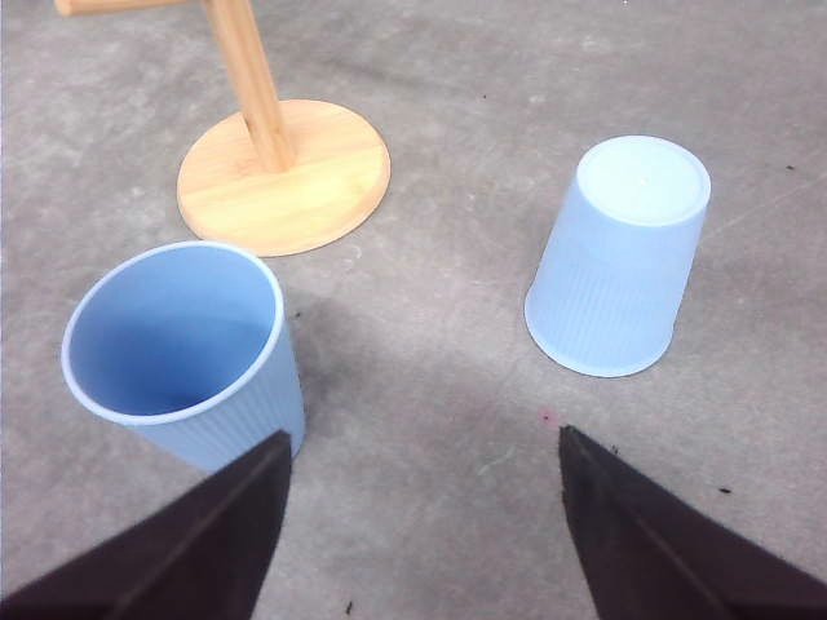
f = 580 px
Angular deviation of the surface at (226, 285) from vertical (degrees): 11 degrees
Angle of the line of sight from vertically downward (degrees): 35 degrees
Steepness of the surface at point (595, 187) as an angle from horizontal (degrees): 9 degrees
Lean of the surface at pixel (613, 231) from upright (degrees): 11 degrees
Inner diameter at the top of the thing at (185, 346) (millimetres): 76 millimeters
